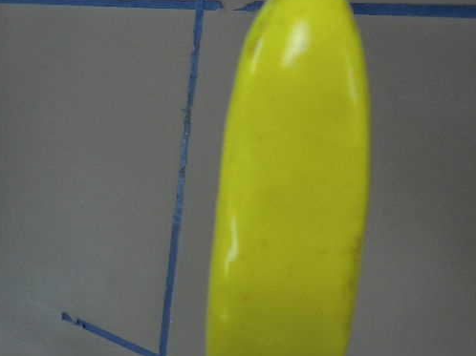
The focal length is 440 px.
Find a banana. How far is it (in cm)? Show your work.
Pixel: (292, 199)
Endpoints: (220, 166), (368, 181)
Apparent size = sqrt((368 - 220)**2 + (181 - 166)**2) = 149 px
Real size ~ 3.7 cm
Distance = focal length * real size / apparent size = 440 * 3.7 / 149 = 10.9 cm
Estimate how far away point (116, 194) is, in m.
0.521
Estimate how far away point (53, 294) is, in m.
0.583
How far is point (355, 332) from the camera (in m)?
0.404
